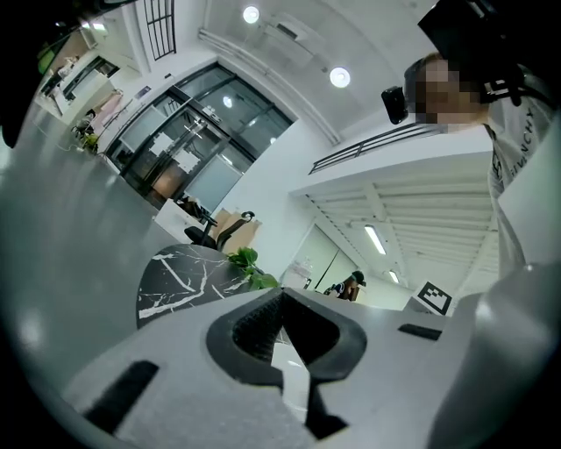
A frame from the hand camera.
1. Estimate depth: point (308, 252).
Roughly 4.16 m
2. whats closer to the camera point (351, 247) or point (266, 117)
Point (266, 117)
3. I'm checking: point (219, 223) further than 1.6 m from the camera?
Yep
4. What distance separates point (232, 223) from the camera?
Roughly 2.91 m
